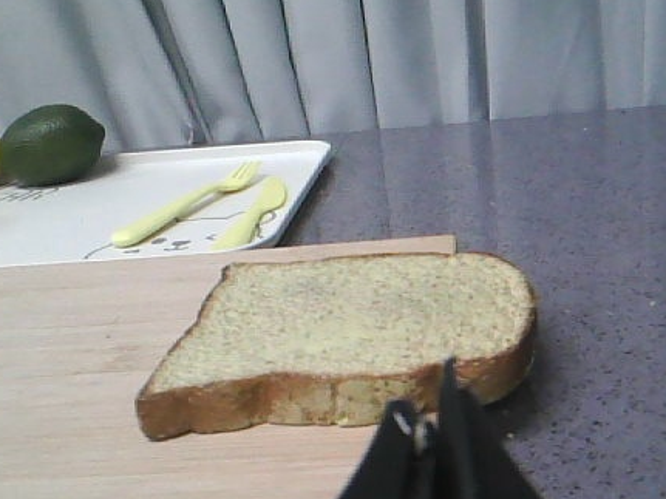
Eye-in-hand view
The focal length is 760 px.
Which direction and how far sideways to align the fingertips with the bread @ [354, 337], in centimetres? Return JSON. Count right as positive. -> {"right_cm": -2.9}
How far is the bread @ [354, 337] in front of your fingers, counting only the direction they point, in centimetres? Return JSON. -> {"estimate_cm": 16.1}
